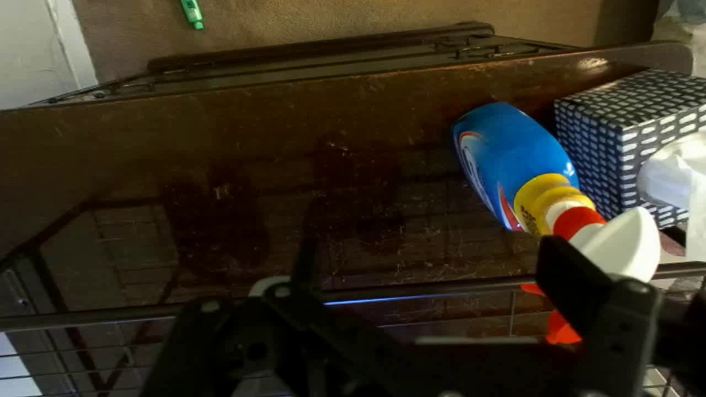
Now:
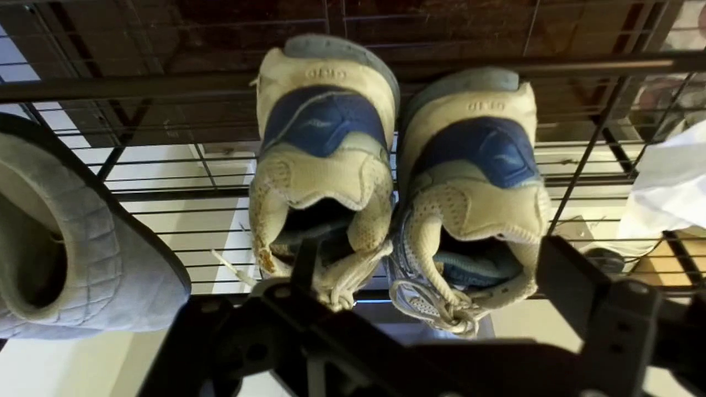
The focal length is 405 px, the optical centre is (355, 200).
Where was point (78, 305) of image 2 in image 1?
out of view
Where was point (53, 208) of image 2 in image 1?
out of view
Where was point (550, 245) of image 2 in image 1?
on the gripper
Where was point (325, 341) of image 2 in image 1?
on the gripper
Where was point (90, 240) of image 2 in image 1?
out of view
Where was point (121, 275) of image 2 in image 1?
out of view
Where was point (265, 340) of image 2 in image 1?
on the gripper
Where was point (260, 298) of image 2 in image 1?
on the gripper
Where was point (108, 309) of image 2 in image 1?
out of view
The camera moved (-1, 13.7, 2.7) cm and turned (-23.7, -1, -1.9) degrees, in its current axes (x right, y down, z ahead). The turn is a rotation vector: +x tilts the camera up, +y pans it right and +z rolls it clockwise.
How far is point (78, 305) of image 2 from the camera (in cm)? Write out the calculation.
Match in image 1: out of view, so can't triangulate
Depth by eye: about 31.6 cm
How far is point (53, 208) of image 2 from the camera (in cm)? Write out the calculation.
Match in image 1: out of view, so can't triangulate
Depth by eye: about 27.7 cm
